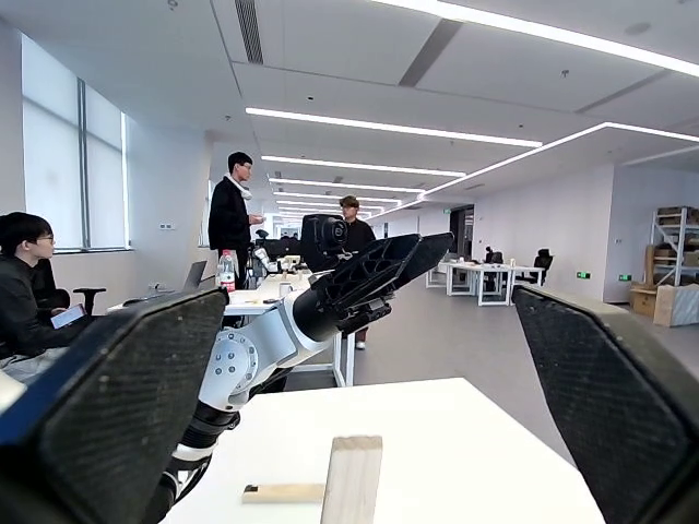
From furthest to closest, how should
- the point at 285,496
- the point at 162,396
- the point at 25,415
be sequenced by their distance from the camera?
the point at 285,496 → the point at 162,396 → the point at 25,415

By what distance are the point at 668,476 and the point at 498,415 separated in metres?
0.765

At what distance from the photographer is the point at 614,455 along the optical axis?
0.203ft

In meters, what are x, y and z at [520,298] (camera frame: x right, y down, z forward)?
(0.044, 0.006, 0.093)

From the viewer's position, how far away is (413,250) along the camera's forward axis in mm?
220

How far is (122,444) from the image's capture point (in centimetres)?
5.6

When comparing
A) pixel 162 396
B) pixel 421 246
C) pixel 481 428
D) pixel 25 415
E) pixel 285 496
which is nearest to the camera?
pixel 25 415

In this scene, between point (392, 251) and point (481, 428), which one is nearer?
point (392, 251)

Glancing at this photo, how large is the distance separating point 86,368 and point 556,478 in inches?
26.65

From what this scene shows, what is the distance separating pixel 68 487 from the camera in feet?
0.153

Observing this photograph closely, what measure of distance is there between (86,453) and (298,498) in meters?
0.522

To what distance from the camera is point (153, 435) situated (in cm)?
6.5

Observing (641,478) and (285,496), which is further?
(285,496)

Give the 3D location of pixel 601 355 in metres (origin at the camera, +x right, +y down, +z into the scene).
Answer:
(0.044, 0.014, 0.061)

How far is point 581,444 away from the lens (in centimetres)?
7.0

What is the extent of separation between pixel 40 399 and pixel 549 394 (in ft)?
0.314

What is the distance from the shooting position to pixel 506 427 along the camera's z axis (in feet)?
2.243

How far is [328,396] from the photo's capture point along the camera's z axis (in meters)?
0.791

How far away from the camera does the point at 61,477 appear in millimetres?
46

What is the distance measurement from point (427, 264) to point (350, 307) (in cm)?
6.4

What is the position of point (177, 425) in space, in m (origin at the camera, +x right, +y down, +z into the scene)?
(-0.042, 0.034, 0.075)

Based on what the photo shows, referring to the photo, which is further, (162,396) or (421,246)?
(421,246)
